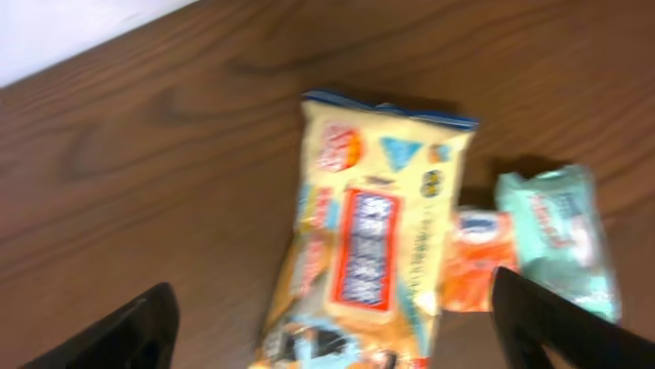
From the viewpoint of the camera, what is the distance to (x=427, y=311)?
0.238 meters

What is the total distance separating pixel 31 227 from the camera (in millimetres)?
271

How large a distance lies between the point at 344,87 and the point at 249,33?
0.097 meters

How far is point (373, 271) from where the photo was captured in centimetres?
23.6

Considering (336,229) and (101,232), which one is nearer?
(336,229)

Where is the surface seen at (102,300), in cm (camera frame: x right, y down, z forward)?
(-17.9, 9.5, 26.5)

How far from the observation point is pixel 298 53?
289mm

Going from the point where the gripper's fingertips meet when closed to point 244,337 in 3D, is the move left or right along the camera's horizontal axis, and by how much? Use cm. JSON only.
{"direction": "left", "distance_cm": 6.4}

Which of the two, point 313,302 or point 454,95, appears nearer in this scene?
point 313,302

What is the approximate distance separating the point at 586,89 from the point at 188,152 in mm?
349

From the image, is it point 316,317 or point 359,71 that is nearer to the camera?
point 316,317

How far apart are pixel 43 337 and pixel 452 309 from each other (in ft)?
1.051

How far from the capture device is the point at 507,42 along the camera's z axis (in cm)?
29.2

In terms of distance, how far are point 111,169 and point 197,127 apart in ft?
0.261

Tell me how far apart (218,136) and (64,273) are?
16.6 centimetres

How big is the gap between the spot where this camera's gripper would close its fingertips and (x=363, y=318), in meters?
0.148

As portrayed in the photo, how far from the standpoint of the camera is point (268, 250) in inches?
10.65

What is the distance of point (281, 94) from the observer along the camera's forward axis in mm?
285

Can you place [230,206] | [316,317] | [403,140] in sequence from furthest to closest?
[230,206] → [403,140] → [316,317]

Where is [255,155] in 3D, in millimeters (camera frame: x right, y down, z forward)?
(-58, -23, 279)

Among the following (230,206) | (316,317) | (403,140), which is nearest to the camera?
(316,317)

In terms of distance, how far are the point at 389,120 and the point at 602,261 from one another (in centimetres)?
19.1

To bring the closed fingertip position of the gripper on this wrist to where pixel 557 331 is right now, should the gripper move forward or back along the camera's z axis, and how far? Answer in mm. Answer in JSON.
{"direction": "back", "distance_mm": 26}

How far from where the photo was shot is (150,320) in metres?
0.082

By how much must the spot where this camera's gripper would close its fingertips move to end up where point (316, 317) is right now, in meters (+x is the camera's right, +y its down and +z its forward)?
(-0.005, 0.057, 0.132)

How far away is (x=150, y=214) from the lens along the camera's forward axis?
273mm

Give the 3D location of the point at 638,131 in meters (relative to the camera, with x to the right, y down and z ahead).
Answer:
(0.270, -0.044, 0.284)
